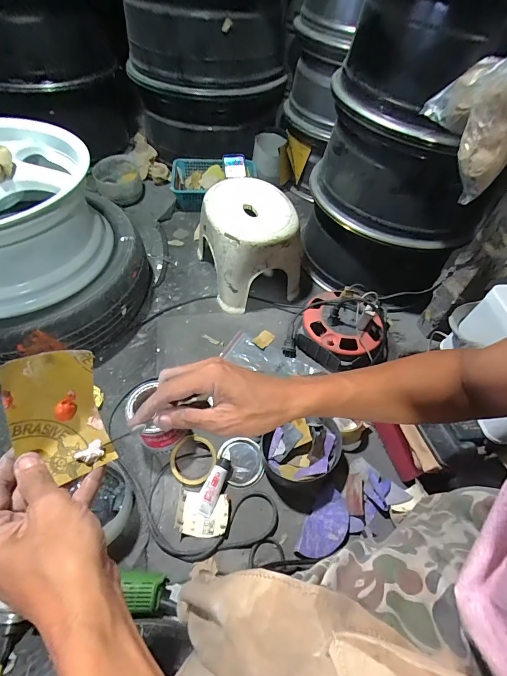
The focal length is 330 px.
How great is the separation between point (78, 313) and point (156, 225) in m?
0.57

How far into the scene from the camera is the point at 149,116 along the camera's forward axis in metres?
1.25

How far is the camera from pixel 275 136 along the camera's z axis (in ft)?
4.16

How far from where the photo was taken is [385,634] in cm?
22.5

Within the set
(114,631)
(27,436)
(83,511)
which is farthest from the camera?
(27,436)

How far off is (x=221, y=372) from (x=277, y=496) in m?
0.46

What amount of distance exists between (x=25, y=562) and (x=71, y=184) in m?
0.70

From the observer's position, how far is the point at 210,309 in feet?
3.06

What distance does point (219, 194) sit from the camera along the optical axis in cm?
88.2

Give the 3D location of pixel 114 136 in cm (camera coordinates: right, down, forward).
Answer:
(-57.0, -82.3, 136.7)

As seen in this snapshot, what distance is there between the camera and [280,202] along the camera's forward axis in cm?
85.6

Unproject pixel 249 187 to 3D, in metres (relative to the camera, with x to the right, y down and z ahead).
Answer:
(-0.012, -0.405, 0.898)

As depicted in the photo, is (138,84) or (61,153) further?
(138,84)

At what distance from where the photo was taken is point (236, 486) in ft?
2.22

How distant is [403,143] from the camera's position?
670 millimetres

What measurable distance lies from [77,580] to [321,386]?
9.47 inches

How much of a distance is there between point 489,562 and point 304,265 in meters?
0.87

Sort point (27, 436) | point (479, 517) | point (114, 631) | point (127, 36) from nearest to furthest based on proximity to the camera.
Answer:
point (114, 631) < point (27, 436) < point (479, 517) < point (127, 36)

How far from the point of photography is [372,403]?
34.8 cm

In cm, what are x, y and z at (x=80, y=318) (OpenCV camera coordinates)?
(-37.5, -4.3, 72.5)

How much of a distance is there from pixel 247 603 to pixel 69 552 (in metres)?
0.13

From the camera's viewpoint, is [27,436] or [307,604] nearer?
[307,604]

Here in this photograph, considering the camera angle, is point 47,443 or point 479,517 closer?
point 47,443
